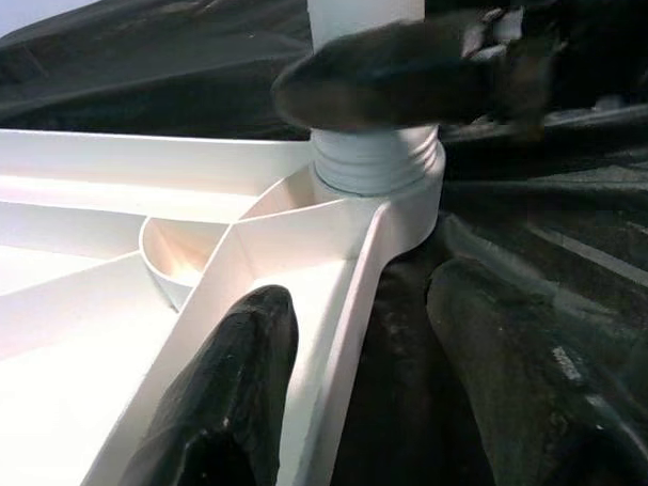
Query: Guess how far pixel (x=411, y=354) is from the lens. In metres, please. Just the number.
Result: 0.136
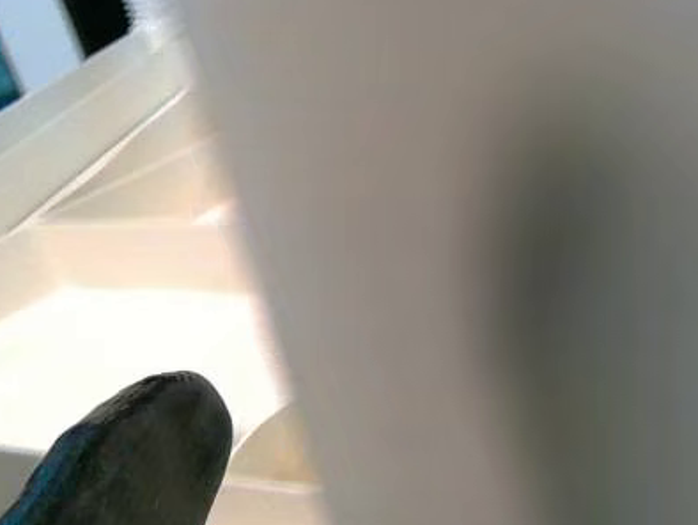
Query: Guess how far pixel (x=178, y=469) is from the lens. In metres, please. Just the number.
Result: 0.083
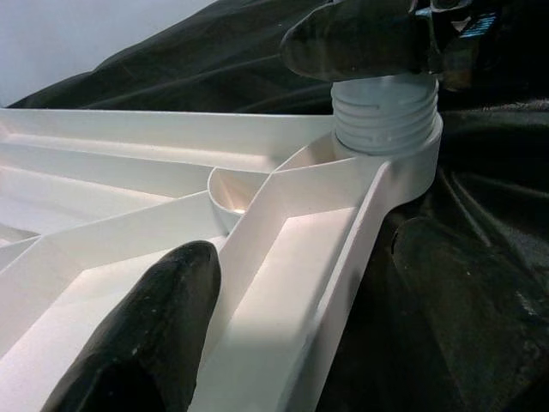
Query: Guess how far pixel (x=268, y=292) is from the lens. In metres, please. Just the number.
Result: 0.141
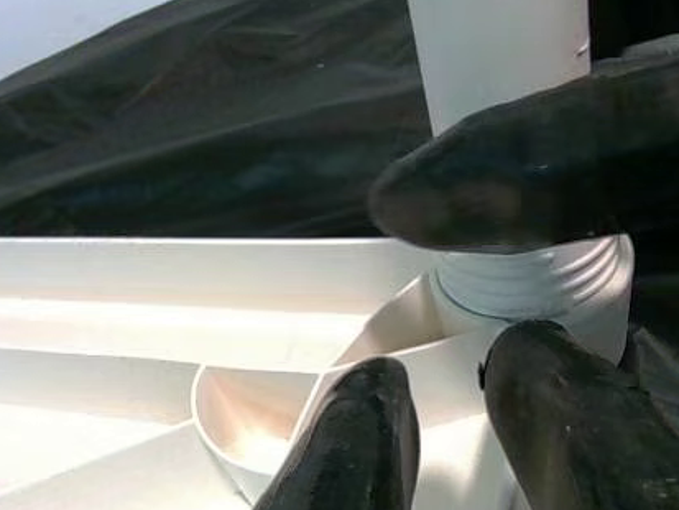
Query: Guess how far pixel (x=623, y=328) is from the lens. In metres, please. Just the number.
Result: 0.152
